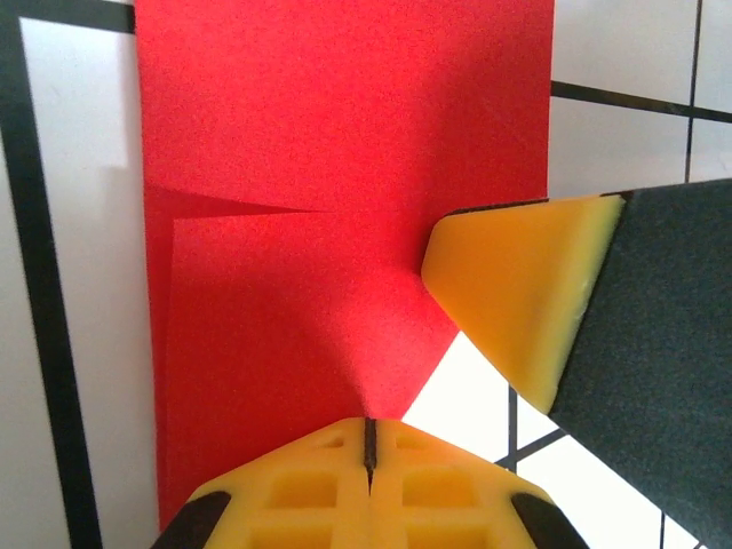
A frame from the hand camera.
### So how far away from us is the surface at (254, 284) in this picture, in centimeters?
7.8 centimeters.

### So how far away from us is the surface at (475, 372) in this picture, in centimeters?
11.4 centimeters.

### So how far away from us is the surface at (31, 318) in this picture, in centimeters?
6.1 centimeters.

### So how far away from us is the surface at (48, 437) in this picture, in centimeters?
6.4 centimeters.

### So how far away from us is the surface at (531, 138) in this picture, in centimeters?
11.4 centimeters.

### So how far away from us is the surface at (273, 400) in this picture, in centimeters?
8.3 centimeters.

